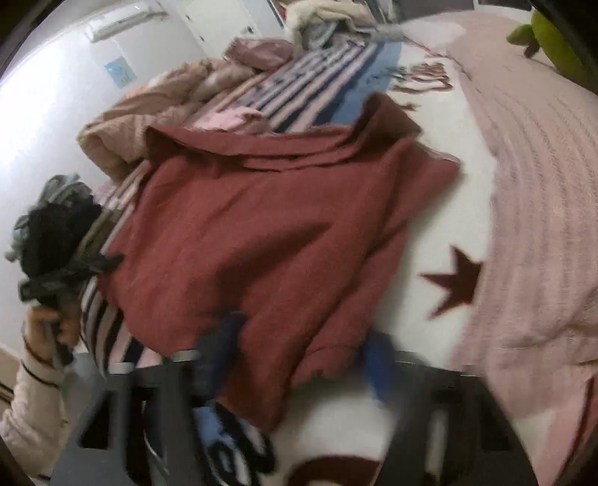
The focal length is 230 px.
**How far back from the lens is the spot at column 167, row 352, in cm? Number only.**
12.1

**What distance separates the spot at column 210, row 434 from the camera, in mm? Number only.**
99

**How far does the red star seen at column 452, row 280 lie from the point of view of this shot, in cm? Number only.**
10.3

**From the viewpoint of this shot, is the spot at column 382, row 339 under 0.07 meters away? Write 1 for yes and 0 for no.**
0

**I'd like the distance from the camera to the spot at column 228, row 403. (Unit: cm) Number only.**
9.5

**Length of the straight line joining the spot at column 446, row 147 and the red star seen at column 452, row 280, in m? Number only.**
0.133

